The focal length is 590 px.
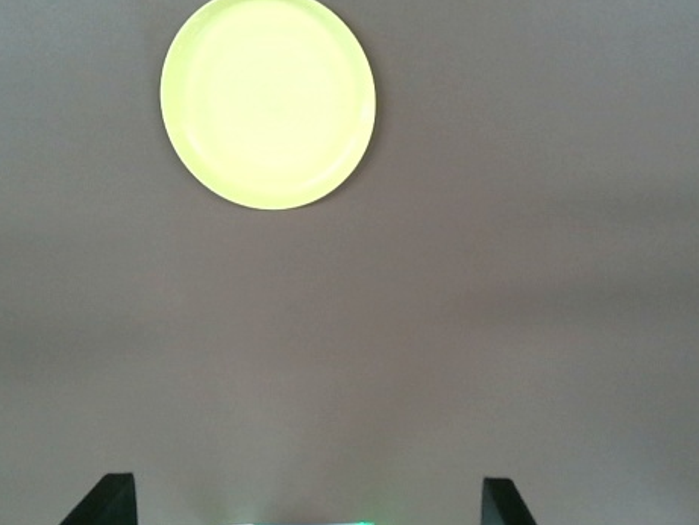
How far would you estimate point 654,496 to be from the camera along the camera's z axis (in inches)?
26.01

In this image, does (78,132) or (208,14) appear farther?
(78,132)

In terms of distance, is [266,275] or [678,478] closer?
[266,275]

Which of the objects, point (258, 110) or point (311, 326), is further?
point (311, 326)

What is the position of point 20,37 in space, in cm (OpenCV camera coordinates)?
(-28.4, -19.4, 50.9)

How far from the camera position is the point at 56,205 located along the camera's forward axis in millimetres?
557

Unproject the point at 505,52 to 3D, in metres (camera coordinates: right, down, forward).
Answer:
(0.135, -0.182, 0.510)

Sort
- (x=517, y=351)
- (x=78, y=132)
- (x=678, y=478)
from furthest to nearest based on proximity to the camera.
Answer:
(x=678, y=478) → (x=517, y=351) → (x=78, y=132)

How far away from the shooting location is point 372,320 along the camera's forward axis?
59.2 cm

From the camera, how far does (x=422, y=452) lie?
0.643m

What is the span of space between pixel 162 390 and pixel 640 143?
531 millimetres

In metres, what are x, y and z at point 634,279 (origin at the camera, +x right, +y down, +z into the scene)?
(0.282, 0.017, 0.575)

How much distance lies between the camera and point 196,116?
524mm

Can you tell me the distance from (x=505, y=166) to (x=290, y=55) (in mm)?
217

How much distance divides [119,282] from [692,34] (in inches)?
22.49

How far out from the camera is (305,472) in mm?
652

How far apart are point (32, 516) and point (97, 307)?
29.1 centimetres

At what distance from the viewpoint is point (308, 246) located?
0.567 metres

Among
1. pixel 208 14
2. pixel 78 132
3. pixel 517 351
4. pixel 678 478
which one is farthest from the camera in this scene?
pixel 678 478

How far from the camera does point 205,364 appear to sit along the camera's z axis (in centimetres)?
61.0

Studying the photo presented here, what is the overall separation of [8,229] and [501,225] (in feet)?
1.551

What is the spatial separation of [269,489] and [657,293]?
466 millimetres

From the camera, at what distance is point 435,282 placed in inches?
22.77
